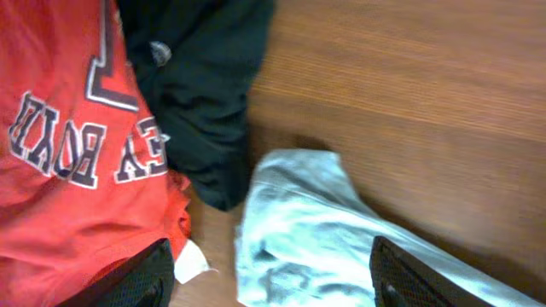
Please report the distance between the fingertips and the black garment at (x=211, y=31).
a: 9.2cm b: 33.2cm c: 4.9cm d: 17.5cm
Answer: d
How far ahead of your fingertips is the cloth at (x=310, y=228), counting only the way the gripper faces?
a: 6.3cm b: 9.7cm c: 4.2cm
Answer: b
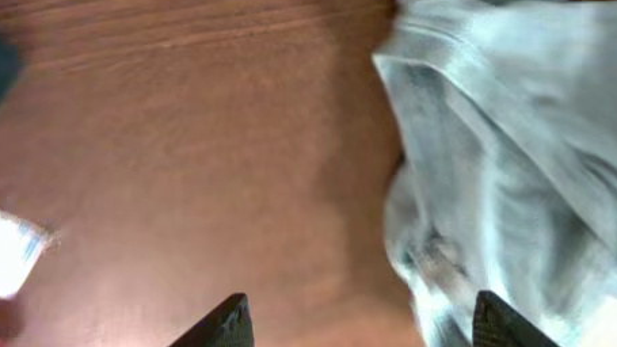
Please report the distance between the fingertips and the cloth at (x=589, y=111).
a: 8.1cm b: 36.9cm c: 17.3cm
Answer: c
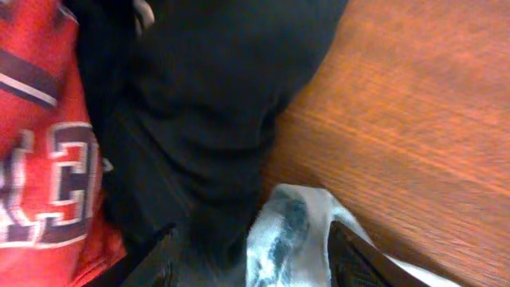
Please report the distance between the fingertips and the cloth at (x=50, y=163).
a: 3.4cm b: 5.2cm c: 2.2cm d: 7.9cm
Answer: d
